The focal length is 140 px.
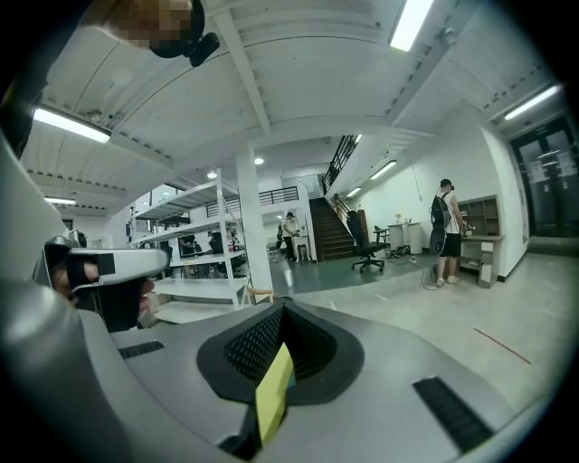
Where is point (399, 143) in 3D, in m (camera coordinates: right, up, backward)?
(2.344, 1.919, -2.067)

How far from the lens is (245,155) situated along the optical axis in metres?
1.719

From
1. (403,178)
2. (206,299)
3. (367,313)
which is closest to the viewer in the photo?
(367,313)

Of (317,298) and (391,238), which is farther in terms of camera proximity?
(391,238)

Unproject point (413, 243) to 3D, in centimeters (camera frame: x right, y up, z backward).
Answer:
(267.6, -21.1, -228.3)

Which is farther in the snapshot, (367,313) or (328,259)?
(328,259)

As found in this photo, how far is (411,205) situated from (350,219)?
5.875 ft

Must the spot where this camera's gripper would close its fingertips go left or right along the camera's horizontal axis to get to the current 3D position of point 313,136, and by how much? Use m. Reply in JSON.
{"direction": "right", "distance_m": 0.369}

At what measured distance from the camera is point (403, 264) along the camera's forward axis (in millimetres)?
1965

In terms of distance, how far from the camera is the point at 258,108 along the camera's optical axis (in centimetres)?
121.7

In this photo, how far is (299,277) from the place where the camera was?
7.940ft

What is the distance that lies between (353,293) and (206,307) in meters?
2.133

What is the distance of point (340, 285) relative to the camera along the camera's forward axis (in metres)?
1.782

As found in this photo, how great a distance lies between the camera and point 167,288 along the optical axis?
144.9 cm

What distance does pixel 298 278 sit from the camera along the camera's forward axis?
234.3 centimetres

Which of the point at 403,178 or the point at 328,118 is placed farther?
the point at 403,178

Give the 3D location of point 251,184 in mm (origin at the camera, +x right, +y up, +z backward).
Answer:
(-504, 673, -1768)

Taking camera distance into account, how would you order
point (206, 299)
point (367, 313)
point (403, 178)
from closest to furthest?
point (367, 313)
point (206, 299)
point (403, 178)

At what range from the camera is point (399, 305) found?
1351mm

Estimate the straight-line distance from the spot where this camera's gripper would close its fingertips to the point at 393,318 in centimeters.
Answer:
184.7

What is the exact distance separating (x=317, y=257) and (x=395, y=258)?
5.869 feet

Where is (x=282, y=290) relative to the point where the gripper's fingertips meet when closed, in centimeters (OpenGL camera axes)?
(-8.0, -79.1, -181.1)

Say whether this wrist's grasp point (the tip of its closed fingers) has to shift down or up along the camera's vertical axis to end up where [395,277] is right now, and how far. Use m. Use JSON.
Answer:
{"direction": "down", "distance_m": 0.575}

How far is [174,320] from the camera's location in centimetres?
130.5

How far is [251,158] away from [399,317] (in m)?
2.793

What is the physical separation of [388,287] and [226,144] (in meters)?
3.176

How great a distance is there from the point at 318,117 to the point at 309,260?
3.154 metres
